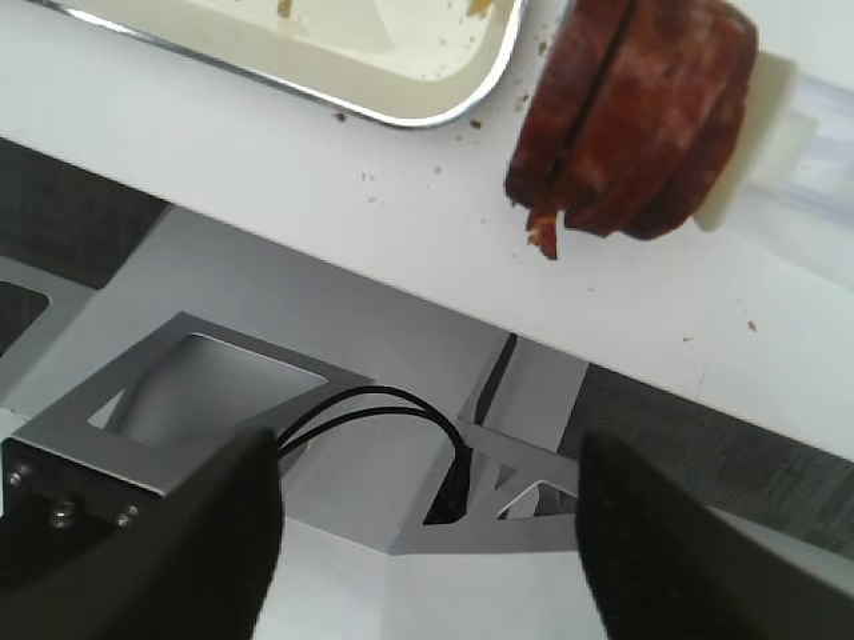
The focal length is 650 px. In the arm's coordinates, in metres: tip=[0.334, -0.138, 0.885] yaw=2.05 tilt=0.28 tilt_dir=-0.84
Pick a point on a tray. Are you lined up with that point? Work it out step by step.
Tray: at (402, 63)
Where the gripper would land: (520, 252)
Gap right in the picture ≈ -0.041 m
Gap up in the picture ≈ 0.060 m
Picture right, in the arm's axes = (cos(yaw), sin(yaw)) = (cos(2.05), sin(2.05)) = (-0.461, 0.887)
Picture up, in the arm's axes = (-sin(yaw), cos(yaw)) = (-0.887, -0.461)
Move = gap right × picture right + gap up × picture up = -0.041 × (-0.461, 0.887) + 0.060 × (-0.887, -0.461) = (-0.034, -0.064) m
New position = tip + move = (0.334, -0.138) + (-0.034, -0.064) = (0.300, -0.202) m
Length of the move = √((-0.034)² + (-0.064)²) = 0.072 m
Lined up (within 0.02 m)? 0.072 ≥ 0.02, so no
